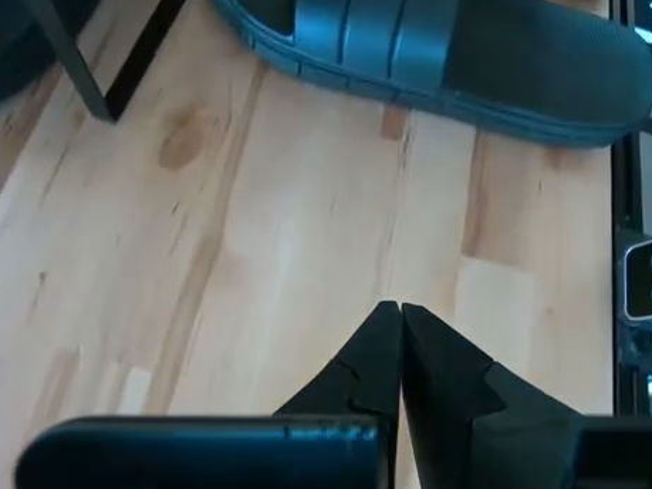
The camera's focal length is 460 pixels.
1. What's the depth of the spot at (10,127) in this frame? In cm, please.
I'd say 22.8 centimetres.
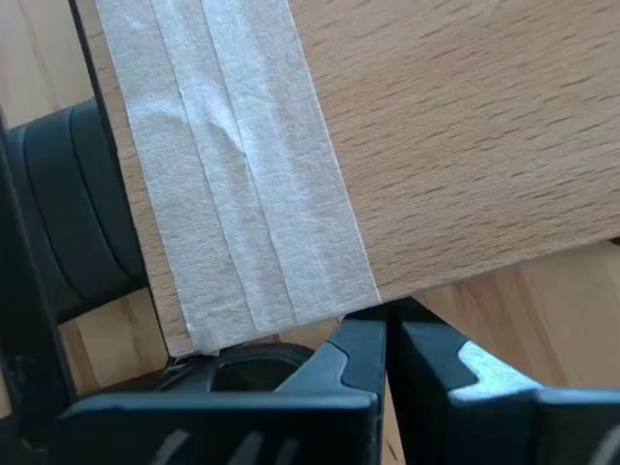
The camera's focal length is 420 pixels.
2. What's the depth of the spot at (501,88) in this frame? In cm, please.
I'd say 7.7 centimetres.
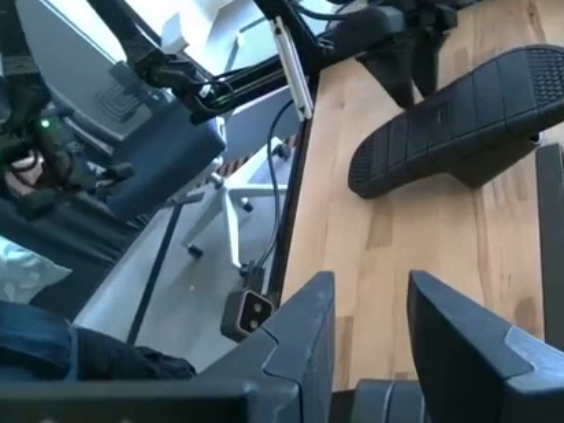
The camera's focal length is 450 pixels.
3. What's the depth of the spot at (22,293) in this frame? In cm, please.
I'd say 206.4 centimetres.
